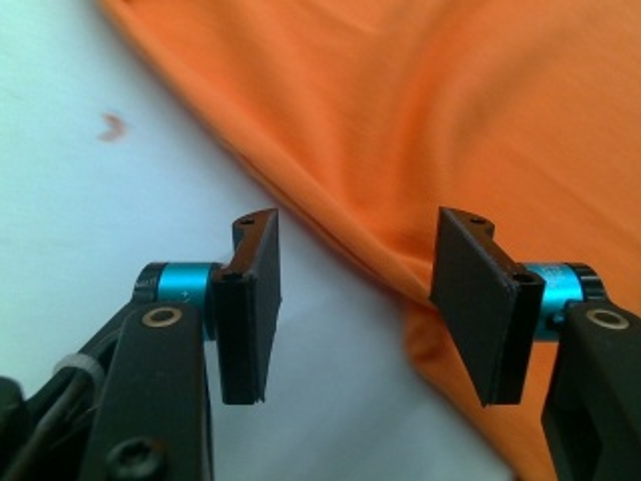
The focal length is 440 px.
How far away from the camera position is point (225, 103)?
132 mm

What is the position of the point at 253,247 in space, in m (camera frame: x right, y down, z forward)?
(-0.013, 0.001, 0.084)

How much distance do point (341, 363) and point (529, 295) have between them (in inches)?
2.23

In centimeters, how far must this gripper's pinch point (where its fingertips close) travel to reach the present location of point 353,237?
0.8

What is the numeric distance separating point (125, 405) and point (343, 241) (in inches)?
2.85

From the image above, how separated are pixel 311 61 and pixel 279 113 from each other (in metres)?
0.034

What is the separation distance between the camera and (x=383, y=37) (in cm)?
17.3

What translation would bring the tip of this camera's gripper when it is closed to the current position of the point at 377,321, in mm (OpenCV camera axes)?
(5, 15, 3)

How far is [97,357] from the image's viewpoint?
0.068m

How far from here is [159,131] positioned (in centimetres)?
13.9

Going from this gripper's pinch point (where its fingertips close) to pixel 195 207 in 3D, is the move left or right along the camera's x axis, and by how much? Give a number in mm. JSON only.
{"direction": "left", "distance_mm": 47}

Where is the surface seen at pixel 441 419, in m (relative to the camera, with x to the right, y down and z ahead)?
(0.032, 0.047, 0.113)

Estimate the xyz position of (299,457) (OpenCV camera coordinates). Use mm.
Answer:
(-5, 51, 102)

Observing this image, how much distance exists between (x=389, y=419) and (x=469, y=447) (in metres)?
0.023

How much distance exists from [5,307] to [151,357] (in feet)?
0.224

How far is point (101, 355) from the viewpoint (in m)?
0.069

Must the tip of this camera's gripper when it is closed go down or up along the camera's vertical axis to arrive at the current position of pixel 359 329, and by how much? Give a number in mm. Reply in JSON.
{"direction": "down", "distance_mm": 18}

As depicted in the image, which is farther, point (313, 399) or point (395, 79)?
point (395, 79)

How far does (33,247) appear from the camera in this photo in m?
0.113

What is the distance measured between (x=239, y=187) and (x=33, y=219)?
57 mm

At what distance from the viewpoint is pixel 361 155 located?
0.142 m

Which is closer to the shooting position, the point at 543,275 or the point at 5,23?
the point at 543,275

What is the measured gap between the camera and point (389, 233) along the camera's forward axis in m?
0.127

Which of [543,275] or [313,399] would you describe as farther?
[313,399]

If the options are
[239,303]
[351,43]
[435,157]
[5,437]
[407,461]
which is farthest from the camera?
[351,43]

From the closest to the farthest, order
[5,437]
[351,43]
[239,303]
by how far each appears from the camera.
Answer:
[5,437] → [239,303] → [351,43]

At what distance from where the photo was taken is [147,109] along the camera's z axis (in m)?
0.143
